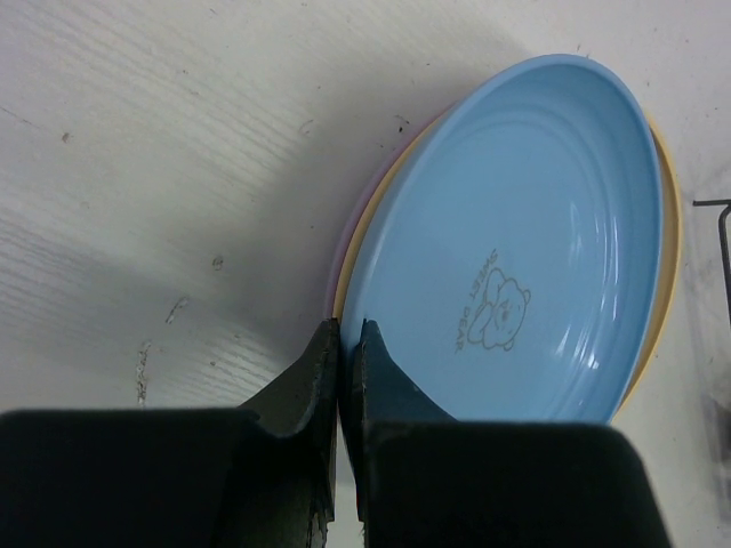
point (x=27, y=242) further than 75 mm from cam yes
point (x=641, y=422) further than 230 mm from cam yes
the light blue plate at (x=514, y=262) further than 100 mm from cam yes
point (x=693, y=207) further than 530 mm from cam no
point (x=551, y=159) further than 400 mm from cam no
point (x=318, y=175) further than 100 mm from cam yes
